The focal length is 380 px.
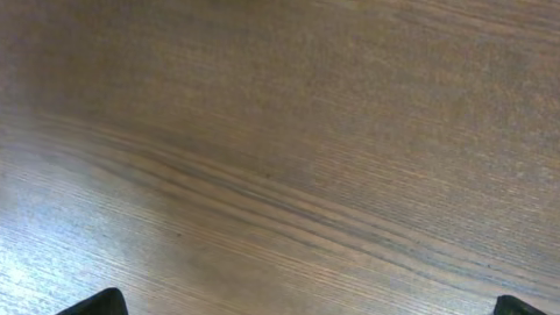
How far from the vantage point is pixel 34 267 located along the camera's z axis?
12.91 inches

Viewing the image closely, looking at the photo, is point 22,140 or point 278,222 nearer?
point 278,222

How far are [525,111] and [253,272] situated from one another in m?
0.226

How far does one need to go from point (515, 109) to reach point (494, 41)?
0.161ft

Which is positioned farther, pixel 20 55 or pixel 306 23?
pixel 20 55

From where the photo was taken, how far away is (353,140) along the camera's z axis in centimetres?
27.0

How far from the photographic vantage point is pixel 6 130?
33.2 cm

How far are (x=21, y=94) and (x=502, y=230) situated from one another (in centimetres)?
38.7

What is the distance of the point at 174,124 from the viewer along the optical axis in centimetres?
30.0

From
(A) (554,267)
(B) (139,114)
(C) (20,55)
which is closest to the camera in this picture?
(A) (554,267)

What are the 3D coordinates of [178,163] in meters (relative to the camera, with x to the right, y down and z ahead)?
(-0.077, 0.005, 0.299)

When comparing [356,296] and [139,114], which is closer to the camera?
[356,296]

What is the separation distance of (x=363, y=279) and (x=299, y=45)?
17.7 cm

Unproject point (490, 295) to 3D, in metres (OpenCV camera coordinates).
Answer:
(0.148, 0.097, 0.248)

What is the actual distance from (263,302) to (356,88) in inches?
6.85

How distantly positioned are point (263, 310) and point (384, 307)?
91 millimetres

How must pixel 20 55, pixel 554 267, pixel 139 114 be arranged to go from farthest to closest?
pixel 20 55
pixel 139 114
pixel 554 267

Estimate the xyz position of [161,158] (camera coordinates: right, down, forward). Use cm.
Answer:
(-9.1, 0.1, 30.2)

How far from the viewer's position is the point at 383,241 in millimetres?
265

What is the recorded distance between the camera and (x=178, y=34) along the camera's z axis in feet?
0.981

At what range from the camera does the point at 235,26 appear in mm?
289

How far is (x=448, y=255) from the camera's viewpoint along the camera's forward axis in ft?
0.835

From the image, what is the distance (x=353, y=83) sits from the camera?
0.270m
